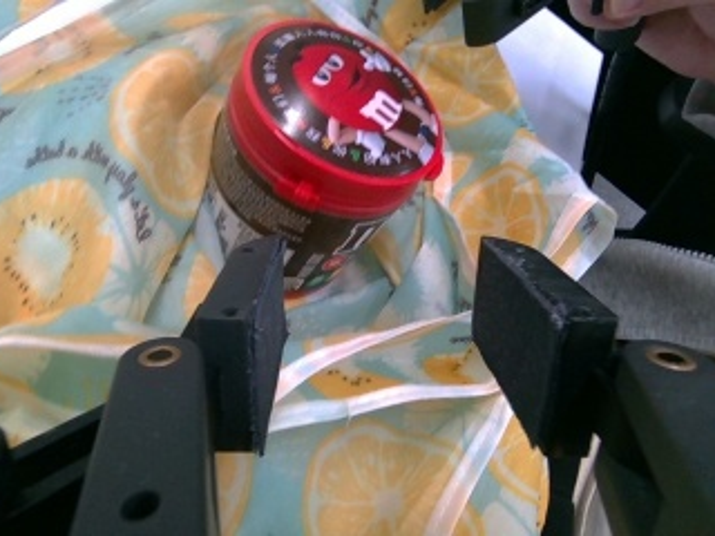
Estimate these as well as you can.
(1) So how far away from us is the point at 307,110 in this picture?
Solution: 128 mm
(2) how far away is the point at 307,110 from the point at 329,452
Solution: 97 mm
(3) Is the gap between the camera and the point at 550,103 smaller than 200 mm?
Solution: No
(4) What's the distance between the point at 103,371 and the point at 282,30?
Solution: 106 mm
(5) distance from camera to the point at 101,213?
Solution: 128 mm
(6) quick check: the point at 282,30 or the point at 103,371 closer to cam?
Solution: The point at 103,371
